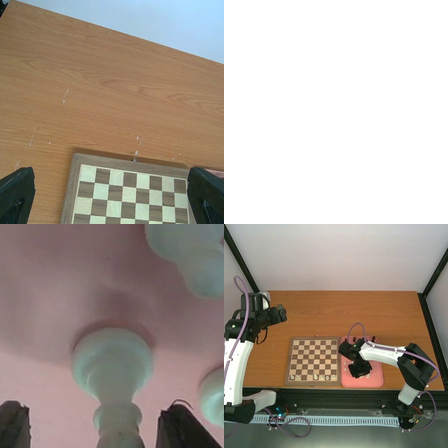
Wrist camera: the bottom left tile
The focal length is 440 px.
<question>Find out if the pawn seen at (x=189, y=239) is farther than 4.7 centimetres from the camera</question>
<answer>yes</answer>
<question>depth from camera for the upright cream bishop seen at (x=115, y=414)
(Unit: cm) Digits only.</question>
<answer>9.4</answer>
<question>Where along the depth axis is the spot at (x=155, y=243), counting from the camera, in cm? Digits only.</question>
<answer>8.6</answer>
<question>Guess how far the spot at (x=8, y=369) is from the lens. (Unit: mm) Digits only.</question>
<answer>112</answer>
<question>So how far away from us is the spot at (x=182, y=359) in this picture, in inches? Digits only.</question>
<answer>4.5</answer>
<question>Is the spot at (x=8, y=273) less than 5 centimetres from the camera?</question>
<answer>no</answer>
